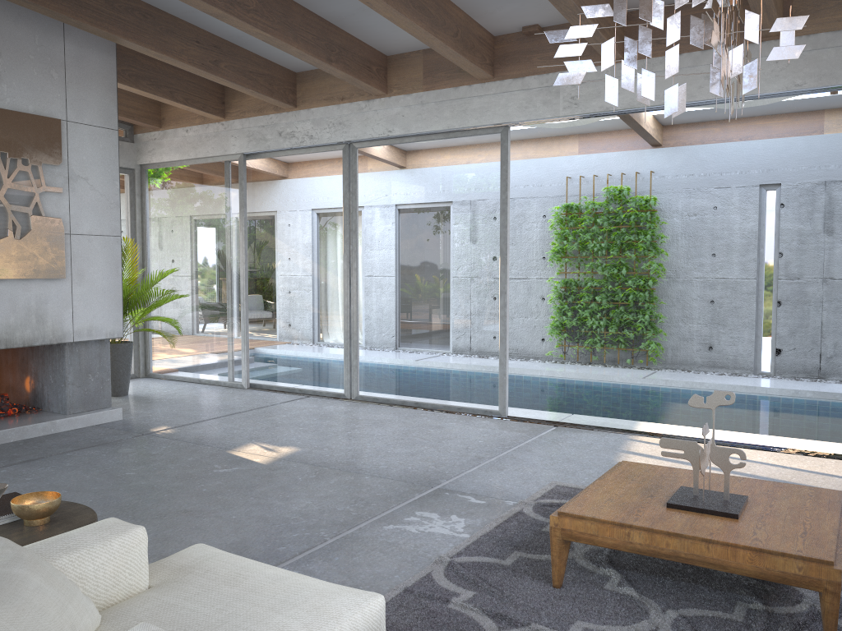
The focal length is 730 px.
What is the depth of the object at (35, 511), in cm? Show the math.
Opposite edges: (10, 501), (61, 501)
True size: about 19.4 cm
Apparent size = 61 - 10 = 51 px
Distance = focal length * true size / apparent size = 730 * 19.4 / 51 = 277.7 cm
